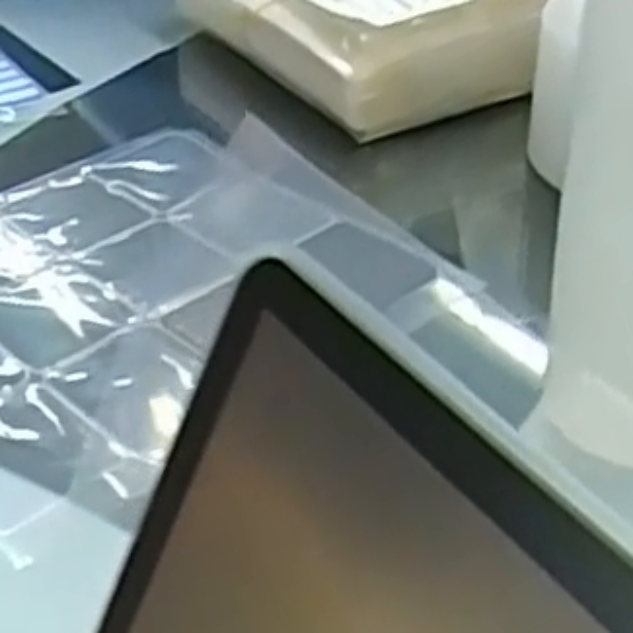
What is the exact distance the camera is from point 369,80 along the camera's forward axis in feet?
1.845

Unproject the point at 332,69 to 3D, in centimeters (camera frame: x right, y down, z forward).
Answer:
(0.8, -11.6, 55.5)

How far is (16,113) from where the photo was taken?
59.3cm

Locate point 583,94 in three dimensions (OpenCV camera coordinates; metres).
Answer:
(0.075, -0.063, 0.342)

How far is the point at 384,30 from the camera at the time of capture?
22.04 inches

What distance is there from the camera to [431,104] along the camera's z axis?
591mm

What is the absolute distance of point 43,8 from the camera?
0.765 meters

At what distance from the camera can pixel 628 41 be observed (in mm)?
331

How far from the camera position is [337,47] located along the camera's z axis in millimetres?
558

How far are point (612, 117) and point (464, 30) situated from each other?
243 millimetres

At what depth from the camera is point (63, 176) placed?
0.536 metres

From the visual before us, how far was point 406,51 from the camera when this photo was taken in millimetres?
564

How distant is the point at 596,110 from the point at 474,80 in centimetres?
25.5

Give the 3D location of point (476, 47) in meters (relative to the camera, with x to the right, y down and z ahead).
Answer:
(0.077, -0.130, 0.579)
